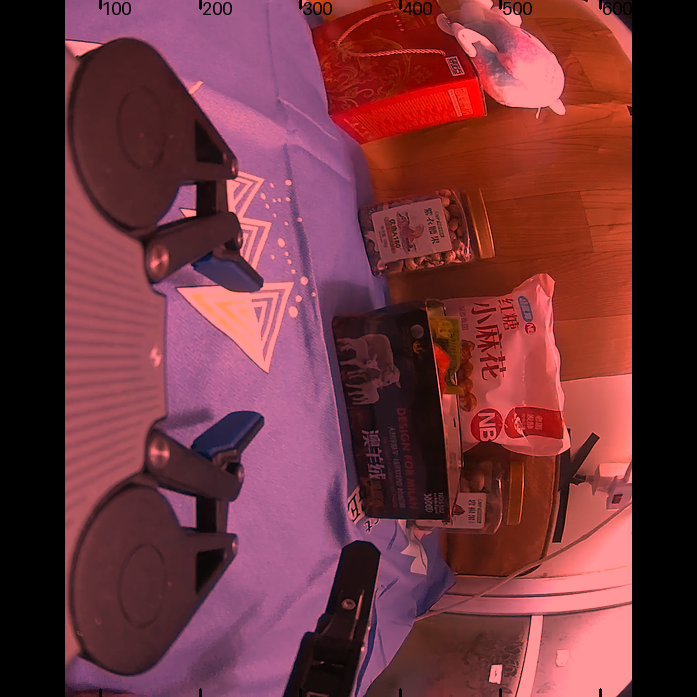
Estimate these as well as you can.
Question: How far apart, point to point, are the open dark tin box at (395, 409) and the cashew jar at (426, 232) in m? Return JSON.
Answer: {"answer_m": 0.208}

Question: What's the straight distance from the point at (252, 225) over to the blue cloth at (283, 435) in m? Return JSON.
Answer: {"answer_m": 0.140}

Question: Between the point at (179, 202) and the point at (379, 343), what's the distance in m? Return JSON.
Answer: {"answer_m": 0.184}

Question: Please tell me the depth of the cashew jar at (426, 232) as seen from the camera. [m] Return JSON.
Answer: {"answer_m": 0.341}

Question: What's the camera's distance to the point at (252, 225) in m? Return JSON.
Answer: {"answer_m": 0.197}

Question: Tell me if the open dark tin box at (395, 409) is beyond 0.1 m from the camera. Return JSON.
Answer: {"answer": true}

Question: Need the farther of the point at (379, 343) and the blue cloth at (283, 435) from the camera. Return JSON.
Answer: {"answer": "point at (379, 343)"}

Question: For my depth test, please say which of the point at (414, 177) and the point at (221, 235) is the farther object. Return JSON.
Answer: {"answer": "point at (414, 177)"}

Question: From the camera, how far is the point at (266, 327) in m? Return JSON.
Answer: {"answer_m": 0.203}

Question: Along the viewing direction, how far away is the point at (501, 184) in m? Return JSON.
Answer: {"answer_m": 0.363}

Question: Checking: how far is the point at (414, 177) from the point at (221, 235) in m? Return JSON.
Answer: {"answer_m": 0.431}

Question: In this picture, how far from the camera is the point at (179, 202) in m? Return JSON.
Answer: {"answer_m": 0.145}

